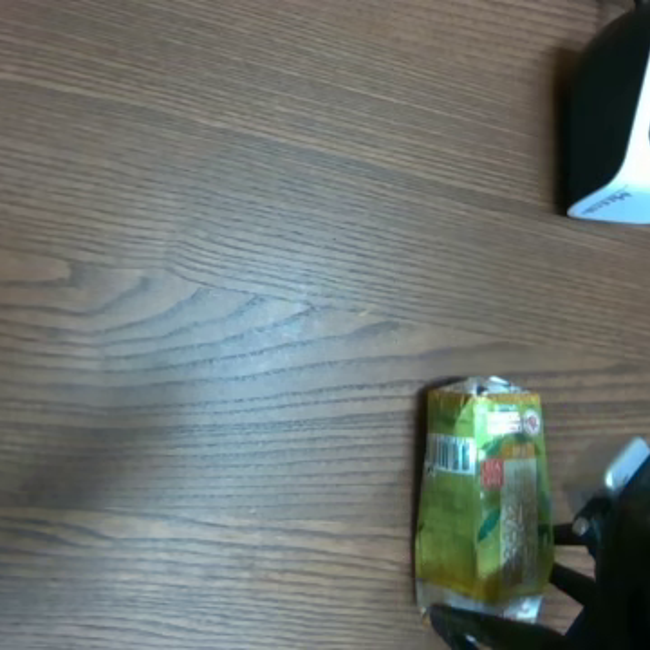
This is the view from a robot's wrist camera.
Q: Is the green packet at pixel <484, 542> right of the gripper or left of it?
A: Right
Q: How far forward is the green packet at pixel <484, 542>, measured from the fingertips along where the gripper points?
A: 15.4 cm
